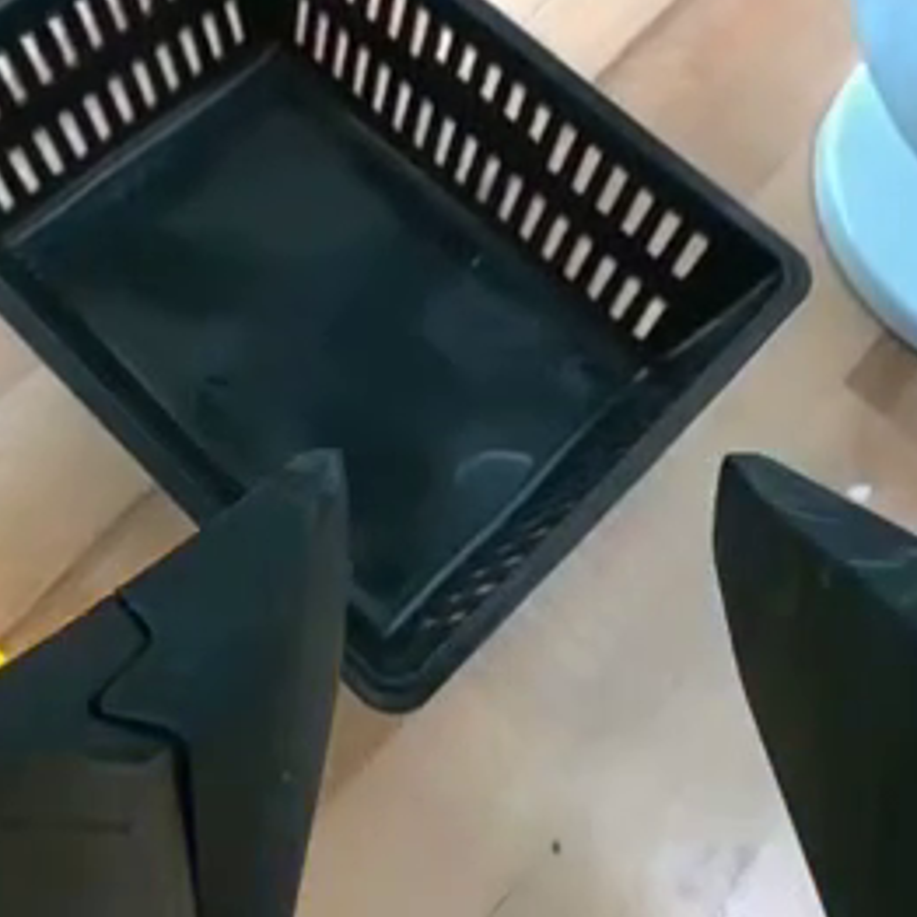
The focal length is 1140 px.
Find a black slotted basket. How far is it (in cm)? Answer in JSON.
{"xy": [323, 260], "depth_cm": 26.6}
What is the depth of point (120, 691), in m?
0.061
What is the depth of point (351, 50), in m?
0.270
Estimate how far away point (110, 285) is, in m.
0.259
